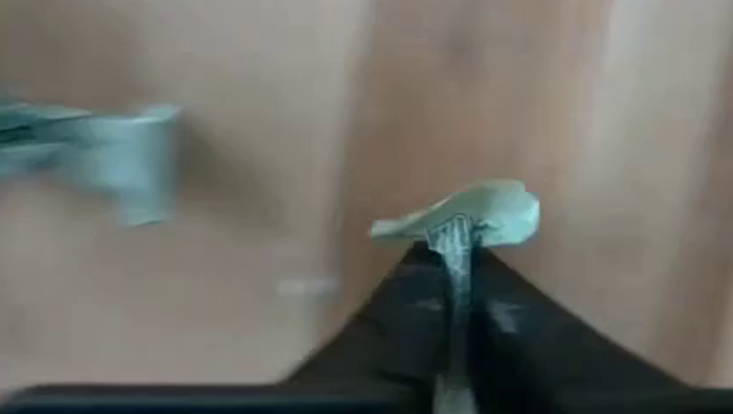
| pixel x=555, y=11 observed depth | 3.8 inches |
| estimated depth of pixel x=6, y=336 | 3.9 inches |
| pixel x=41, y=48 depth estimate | 3.5 inches |
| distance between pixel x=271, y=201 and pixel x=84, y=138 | 1.2 inches |
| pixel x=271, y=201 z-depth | 3.8 inches |
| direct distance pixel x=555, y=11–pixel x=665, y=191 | 1.6 inches |
